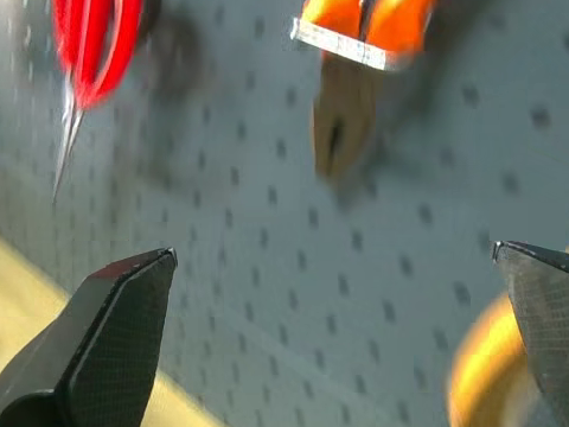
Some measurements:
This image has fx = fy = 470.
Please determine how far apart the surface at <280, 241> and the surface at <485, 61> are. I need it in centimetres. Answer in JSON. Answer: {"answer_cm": 12.3}
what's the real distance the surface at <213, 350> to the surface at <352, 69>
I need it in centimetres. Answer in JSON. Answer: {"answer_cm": 20.2}
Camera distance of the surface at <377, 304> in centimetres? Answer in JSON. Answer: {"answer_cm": 21.0}
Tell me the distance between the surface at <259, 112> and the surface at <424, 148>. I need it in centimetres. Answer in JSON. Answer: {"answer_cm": 8.0}
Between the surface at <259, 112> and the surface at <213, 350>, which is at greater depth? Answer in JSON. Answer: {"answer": "surface at <213, 350>"}
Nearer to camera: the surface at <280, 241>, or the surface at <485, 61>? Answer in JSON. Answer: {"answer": "surface at <485, 61>"}
